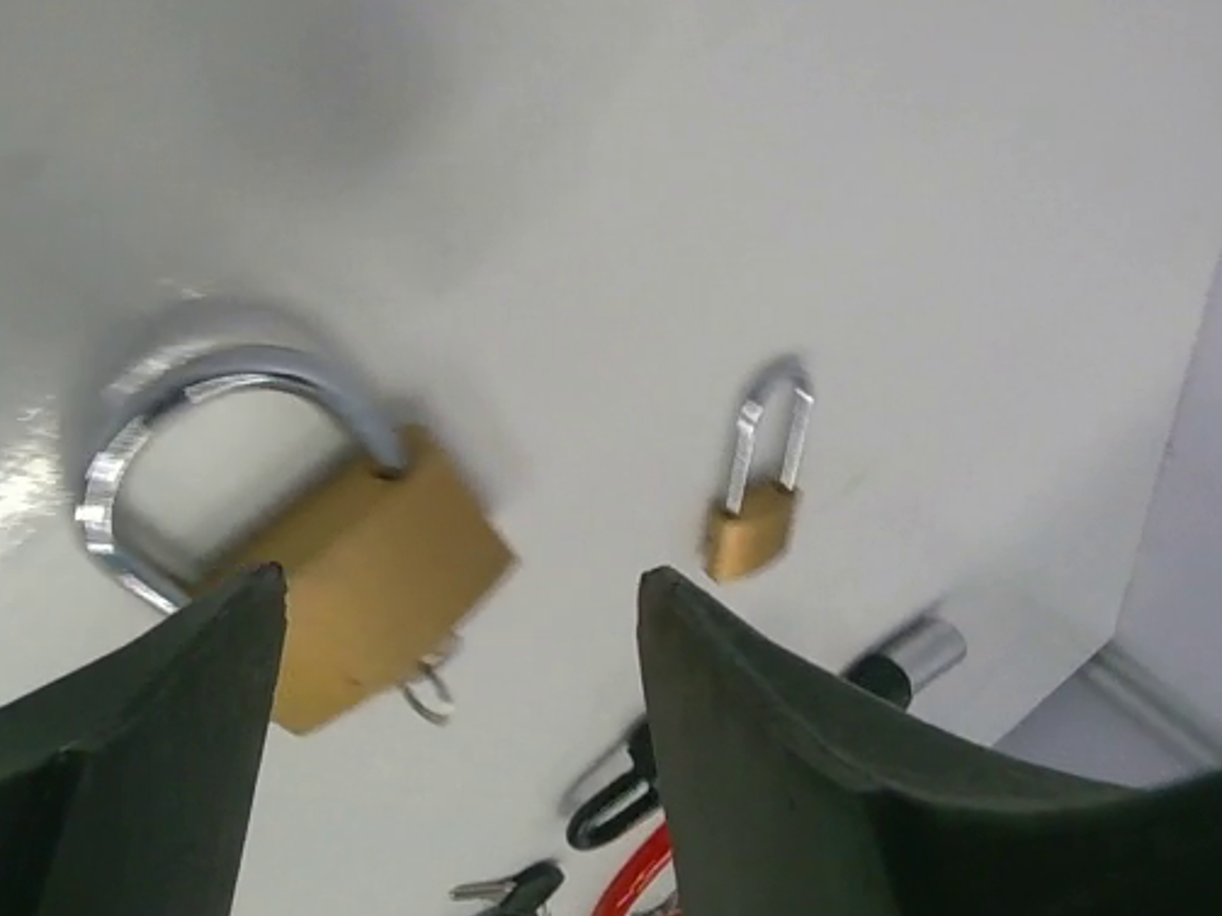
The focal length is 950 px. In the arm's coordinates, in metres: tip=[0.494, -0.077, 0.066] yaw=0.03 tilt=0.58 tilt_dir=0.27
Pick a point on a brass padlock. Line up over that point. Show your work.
Brass padlock: pixel (751, 518)
Going straight down, the gripper lands at: (326, 424)
Gap right in the picture: about 0.125 m
Gap up in the picture: about -0.086 m
Picture right, in the arm's axes = (cos(yaw), sin(yaw)) = (cos(0.03), sin(0.03)) = (1.000, 0.030)
Picture up, in the arm's axes = (-sin(yaw), cos(yaw)) = (-0.030, 1.000)
Move = gap right * picture right + gap up * picture up = 0.125 * (1.000, 0.030) + (-0.086) * (-0.030, 1.000) = (0.128, -0.082) m
New position = tip + move = (0.494, -0.077) + (0.128, -0.082) = (0.622, -0.159) m
Length of the move = sqrt(0.128^2 + (-0.082)^2) = 0.152 m
Already lined up (within 0.02 m)? 0.152 >= 0.02, so no
